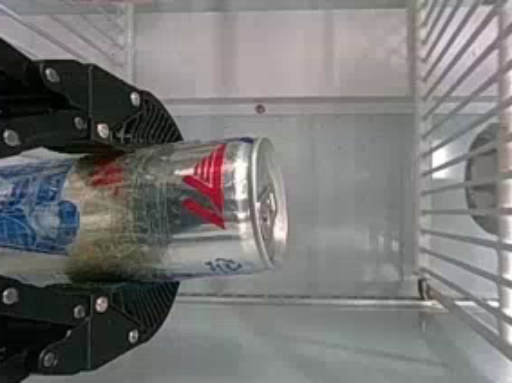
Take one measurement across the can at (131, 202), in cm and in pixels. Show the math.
Actual size ≈ 4.8 cm
Endpoints: (127, 154), (138, 279)
Apparent size = sqrt((138 - 127)^2 + (279 - 154)^2) = 125 px
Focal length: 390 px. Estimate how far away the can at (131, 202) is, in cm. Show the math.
Distance from the camera = focal length * actual size / apparent size = 390 * 4.8 / 125 = 15.0 cm
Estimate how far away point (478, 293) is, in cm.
36.1
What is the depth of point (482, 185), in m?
0.225
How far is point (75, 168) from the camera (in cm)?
15.1
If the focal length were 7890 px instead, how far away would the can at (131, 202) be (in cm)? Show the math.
Distance from the camera = focal length * actual size / apparent size = 7890 * 4.8 / 125 = 303.0 cm
